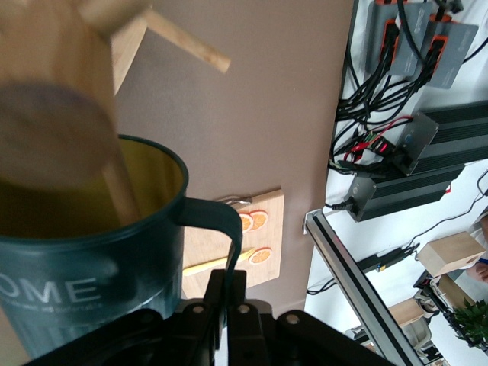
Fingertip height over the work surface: 27.3 cm.
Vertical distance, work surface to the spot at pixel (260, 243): 1.7 cm.
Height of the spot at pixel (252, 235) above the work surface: 1.6 cm.
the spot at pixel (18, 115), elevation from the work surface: 29.0 cm.
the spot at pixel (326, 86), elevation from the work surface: 0.0 cm.
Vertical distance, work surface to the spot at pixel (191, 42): 15.4 cm.
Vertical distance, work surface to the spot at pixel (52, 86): 28.8 cm.
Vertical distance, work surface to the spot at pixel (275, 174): 0.0 cm.
